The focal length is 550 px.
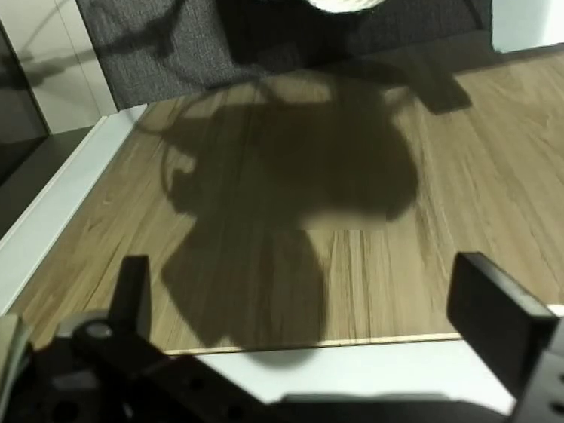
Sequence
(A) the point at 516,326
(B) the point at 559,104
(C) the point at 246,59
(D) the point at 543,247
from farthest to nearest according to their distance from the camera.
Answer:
(C) the point at 246,59, (B) the point at 559,104, (D) the point at 543,247, (A) the point at 516,326

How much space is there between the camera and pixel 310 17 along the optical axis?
51.41 inches

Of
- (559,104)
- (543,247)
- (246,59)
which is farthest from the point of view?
(246,59)

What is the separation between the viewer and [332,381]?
0.56 metres

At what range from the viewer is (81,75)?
141.2 cm

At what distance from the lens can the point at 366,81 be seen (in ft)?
3.93

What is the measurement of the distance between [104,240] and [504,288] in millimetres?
839

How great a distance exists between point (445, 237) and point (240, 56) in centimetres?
83.3

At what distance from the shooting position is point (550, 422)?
8.8 cm

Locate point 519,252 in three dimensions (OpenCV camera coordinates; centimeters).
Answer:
(25.7, 4.6, 64.9)

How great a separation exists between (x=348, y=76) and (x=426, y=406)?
47.16 inches

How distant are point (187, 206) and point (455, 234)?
0.44m

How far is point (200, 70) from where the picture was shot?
1.39 meters

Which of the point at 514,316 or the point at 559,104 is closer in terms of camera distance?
the point at 514,316

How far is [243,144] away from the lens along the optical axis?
1084mm

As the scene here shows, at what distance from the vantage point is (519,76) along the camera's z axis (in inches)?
40.19

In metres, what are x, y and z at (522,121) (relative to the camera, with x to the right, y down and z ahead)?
(0.355, -0.134, 0.890)

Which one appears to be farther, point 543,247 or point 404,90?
point 404,90

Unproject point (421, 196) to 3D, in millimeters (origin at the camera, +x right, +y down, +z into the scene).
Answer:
(186, -20, 788)

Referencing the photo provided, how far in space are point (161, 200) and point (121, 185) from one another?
0.14m

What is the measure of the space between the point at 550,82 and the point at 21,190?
3.570 ft

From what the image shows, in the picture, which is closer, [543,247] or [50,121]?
[543,247]

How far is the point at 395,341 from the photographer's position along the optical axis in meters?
0.58
